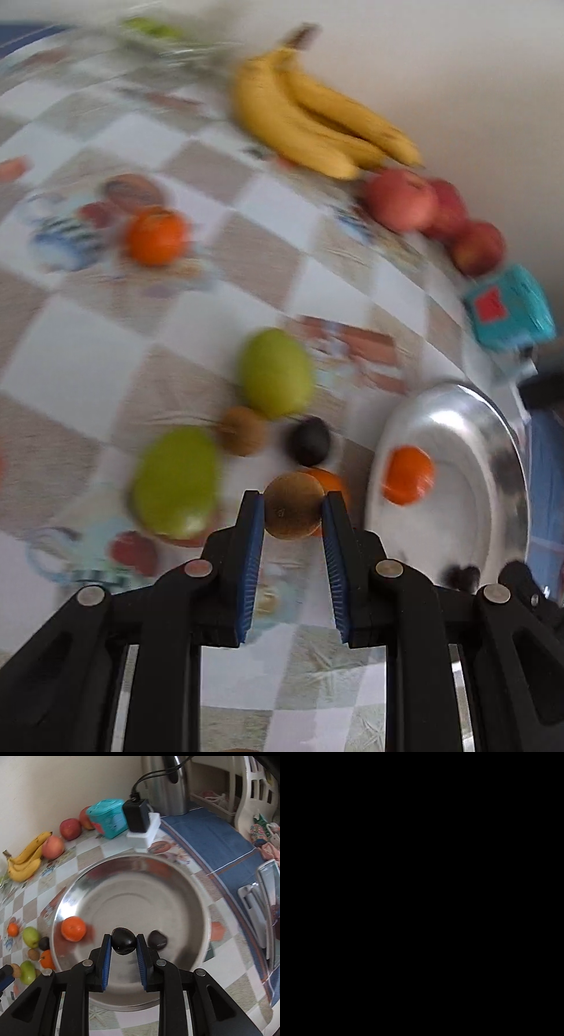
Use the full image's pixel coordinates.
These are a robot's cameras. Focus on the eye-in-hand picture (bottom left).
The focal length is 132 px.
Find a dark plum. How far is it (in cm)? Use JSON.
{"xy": [124, 944], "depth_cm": 11.0}
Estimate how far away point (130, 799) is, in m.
0.199
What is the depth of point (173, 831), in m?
0.260
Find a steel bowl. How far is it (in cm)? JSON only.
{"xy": [166, 876], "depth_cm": 19.4}
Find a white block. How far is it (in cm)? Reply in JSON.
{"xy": [138, 840], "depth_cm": 24.7}
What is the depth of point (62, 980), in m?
0.066
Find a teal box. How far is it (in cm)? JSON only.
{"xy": [108, 818], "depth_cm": 25.1}
